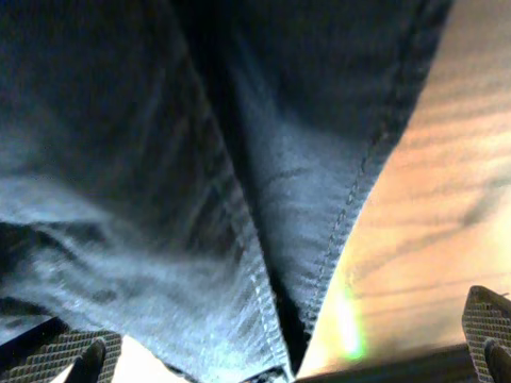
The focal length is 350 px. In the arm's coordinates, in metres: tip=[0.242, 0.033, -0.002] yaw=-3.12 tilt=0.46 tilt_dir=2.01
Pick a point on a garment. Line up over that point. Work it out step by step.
Garment: pixel (247, 139)
Where the gripper would land: (280, 268)
Gap right in the image ≈ -0.005 m
Gap up in the image ≈ 0.053 m
Image right, in the arm's axes = (cos(yaw), sin(yaw)) = (cos(-3.12), sin(-3.12)) = (-1.000, -0.022)
Image up, in the arm's axes = (-sin(yaw), cos(yaw)) = (0.022, -1.000)
Move = gap right × image right + gap up × image up = -0.005 × (-1.000, -0.022) + 0.053 × (0.022, -1.000) = (0.006, -0.053) m
Target = tip + move = (0.242, 0.033) + (0.006, -0.053) = (0.248, -0.020) m
Distance to move = √(0.006² + (-0.053)²) = 0.053 m
Lined up to begin with (within 0.02 m)? 0.053 ≥ 0.02, so no
